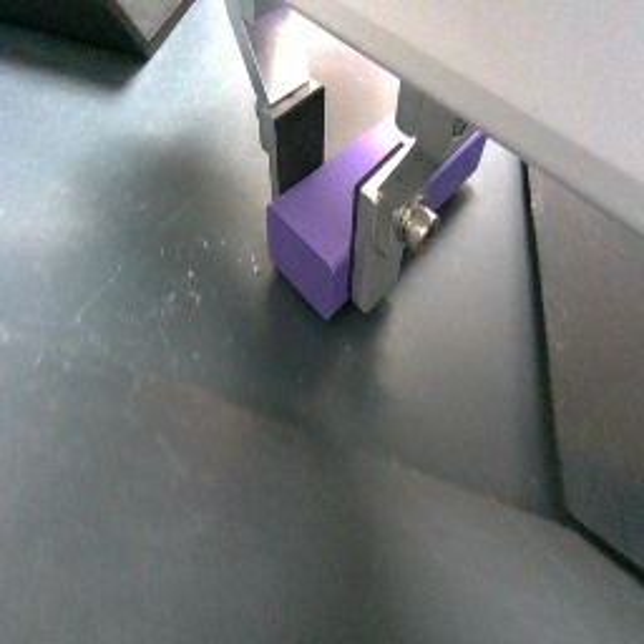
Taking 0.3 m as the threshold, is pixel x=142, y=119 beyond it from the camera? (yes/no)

no

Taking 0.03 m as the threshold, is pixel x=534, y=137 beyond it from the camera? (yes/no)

yes

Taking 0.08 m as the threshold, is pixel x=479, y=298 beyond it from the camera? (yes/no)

yes

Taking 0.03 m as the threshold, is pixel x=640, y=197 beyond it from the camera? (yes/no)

yes

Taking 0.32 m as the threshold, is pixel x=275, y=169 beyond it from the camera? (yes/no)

no

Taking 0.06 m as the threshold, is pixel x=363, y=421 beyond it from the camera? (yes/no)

yes

